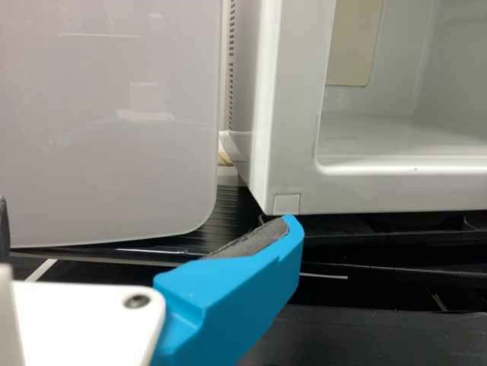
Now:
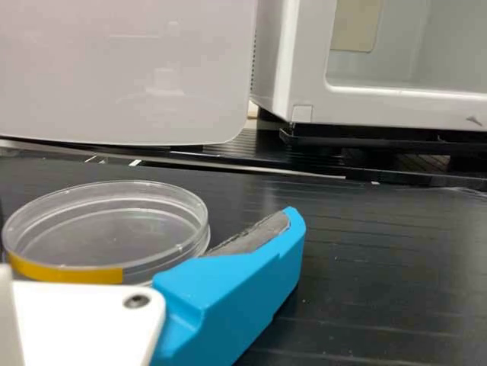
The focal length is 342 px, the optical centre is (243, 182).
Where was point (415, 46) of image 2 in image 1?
[409, 82]
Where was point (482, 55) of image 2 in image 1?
out of view
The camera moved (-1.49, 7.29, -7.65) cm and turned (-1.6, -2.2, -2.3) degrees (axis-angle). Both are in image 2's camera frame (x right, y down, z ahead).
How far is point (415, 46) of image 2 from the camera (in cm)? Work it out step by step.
In image 1: (409, 82)
Lens distortion: small
Corrected for the turn = (409, 82) rotated by (1.6, 2.2, 2.3) degrees = (431, 77)
Shift in y = 77 - 46 = 31 px
Pixels from centre = 77 - 182 = -105 px
Depth = (focal length * move down - pixels from centre * move ahead) / shift = (342 * 7.29 - (-105) * (-7.65)) / 31 = (2493.18 - 803.25) / 31 = 1689.93 / 31 = 54.5 cm
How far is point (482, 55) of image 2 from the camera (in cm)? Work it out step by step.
In image 1: out of view, so can't triangulate
Depth by eye ~ 44.3 cm
